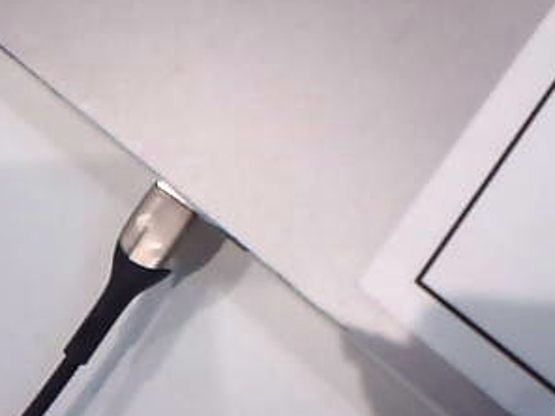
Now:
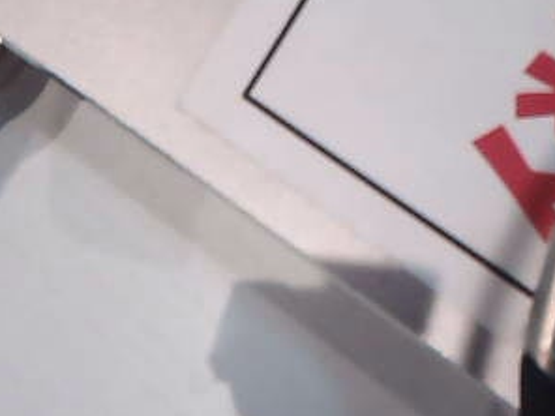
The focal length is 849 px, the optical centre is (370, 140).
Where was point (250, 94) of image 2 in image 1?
[422, 280]
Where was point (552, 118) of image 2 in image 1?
out of view
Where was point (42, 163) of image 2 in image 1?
[215, 316]
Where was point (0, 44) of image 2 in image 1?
[193, 211]
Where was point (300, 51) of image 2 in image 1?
[470, 245]
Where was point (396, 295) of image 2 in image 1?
out of view
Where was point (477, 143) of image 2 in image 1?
out of view
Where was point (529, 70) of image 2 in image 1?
out of view
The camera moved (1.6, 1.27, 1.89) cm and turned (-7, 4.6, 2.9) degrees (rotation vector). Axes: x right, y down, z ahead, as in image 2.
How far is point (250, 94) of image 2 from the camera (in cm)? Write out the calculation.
Same point in image 1: (422, 280)
Lens distortion: small
With the camera's turn undone = (422, 280) rotated by (7, -4.6, -2.9) degrees = (358, 174)
Disparity in x = 358 − 250 = 108 px
Pixels from centre = 358 − 370 = -12 px
Depth = (focal length × move right − pixels from centre × move ahead) ÷ disparity = (849 × 1.6 − (-12) × 1.89) ÷ 108 = (1358.4 − (-22.68)) ÷ 108 = 1381.08 ÷ 108 = 12.8 cm
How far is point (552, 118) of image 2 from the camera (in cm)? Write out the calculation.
Same point in image 1: out of view, so can't triangulate
Depth ≈ 11.5 cm
